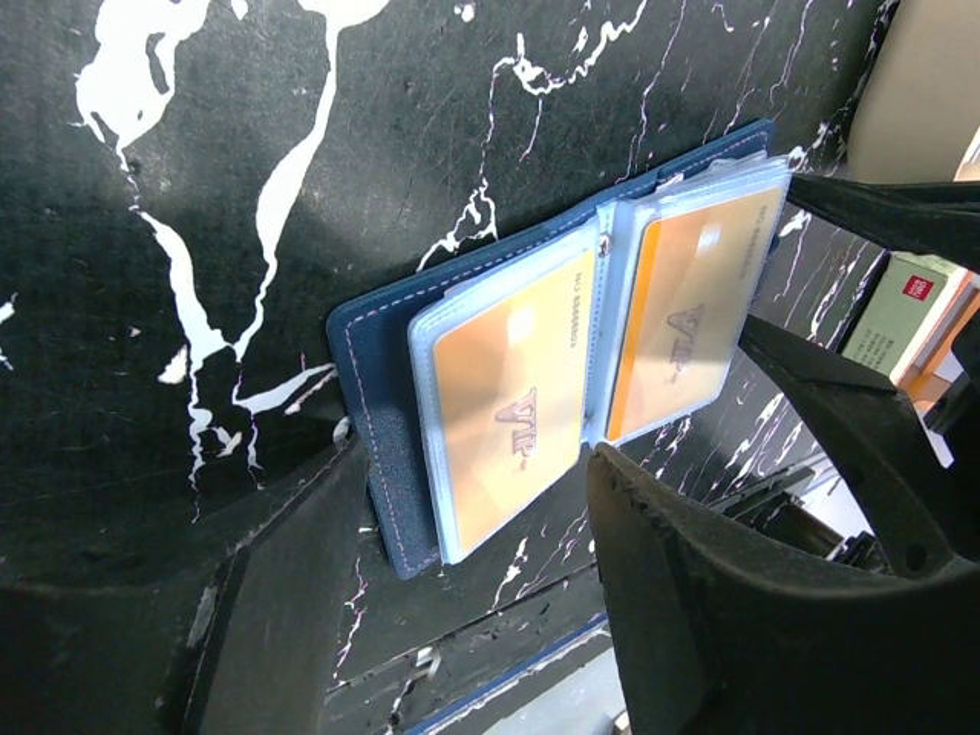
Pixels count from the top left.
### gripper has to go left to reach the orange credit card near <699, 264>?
nope

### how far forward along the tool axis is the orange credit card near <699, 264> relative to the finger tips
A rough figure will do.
60 mm

